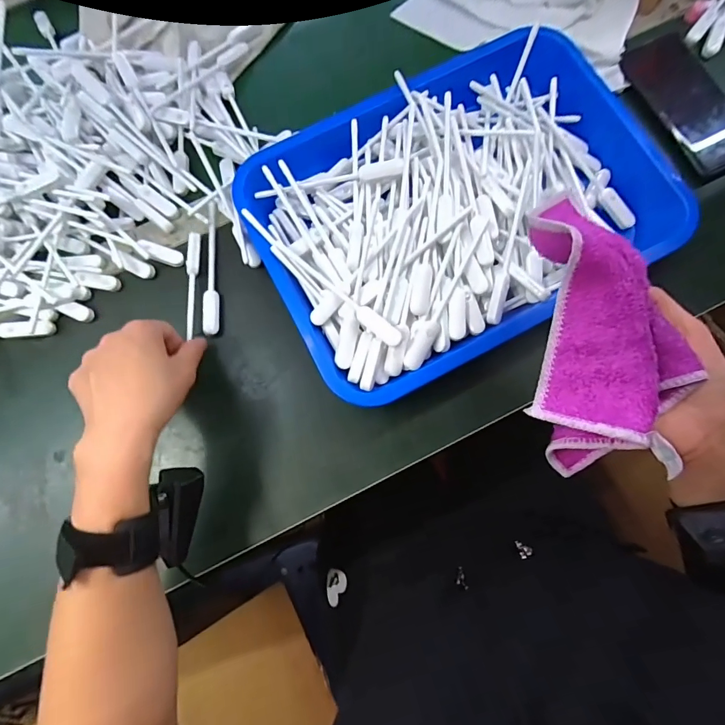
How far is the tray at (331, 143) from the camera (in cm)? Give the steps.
Opposite edges: (285, 306), (640, 123)
True size ≈ 37.8 cm
Apparent size = sqrt((640 - 285)^2 + (306 - 123)^2) = 399 px
Focal length ≈ 420 px
Distance = focal length * true size / apparent size = 420 * 37.8 / 399 = 39.8 cm
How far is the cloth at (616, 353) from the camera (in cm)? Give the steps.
Opposite edges: (567, 195), (565, 477)
True size ≈ 18.0 cm
Apparent size = sqrt((567 - 565)^2 + (477 - 195)^2) = 282 px
Distance = focal length * true size / apparent size = 420 * 18.0 / 282 = 26.8 cm
